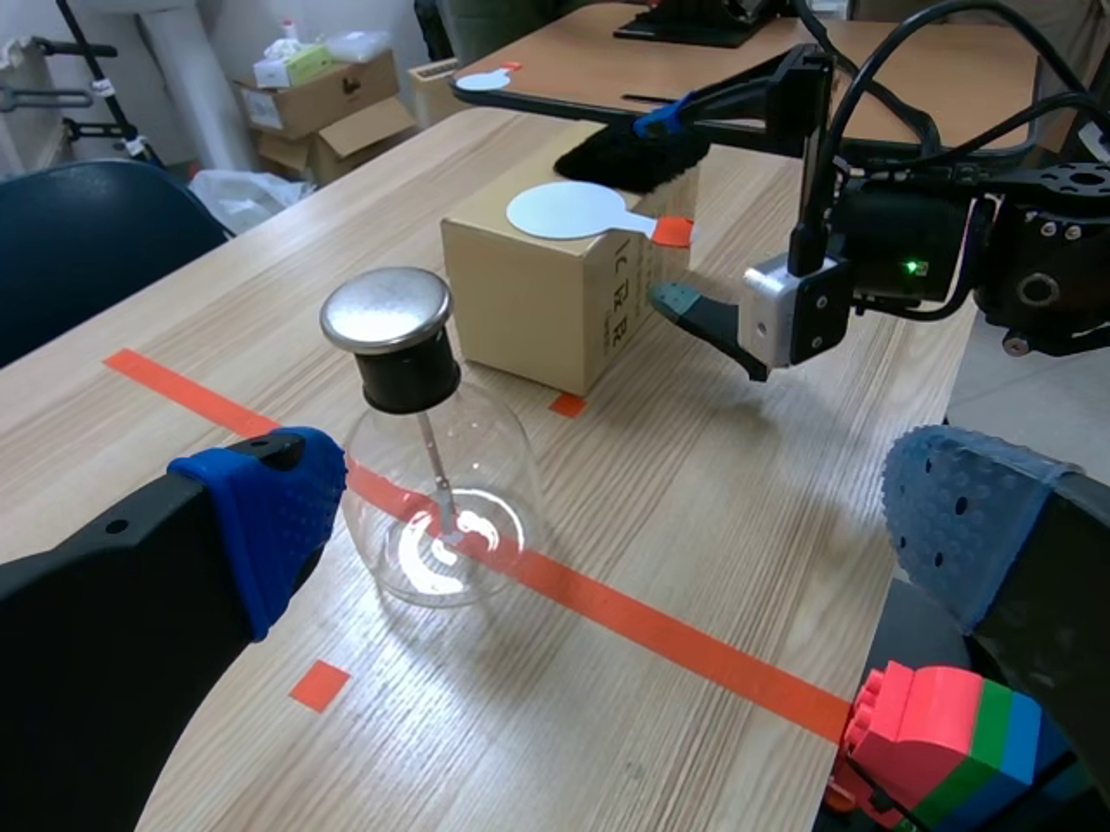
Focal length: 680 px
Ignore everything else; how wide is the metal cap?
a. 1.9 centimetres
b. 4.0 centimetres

b

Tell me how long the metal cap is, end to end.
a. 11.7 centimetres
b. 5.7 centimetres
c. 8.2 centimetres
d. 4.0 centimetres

b

